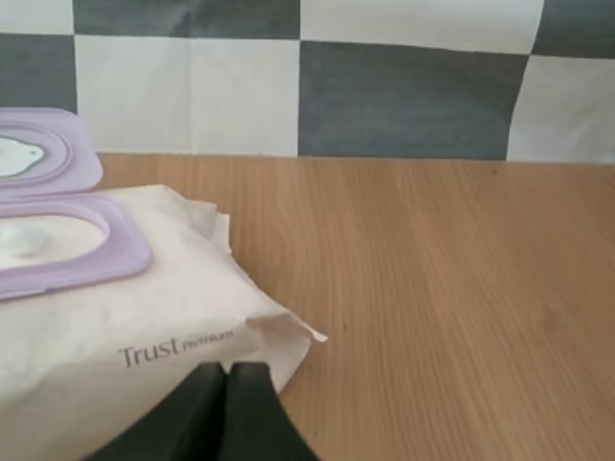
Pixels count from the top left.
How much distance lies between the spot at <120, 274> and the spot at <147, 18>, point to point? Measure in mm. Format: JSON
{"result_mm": 255}
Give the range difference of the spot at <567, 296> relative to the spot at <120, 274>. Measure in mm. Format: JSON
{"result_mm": 116}
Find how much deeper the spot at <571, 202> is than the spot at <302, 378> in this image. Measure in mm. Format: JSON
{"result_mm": 137}
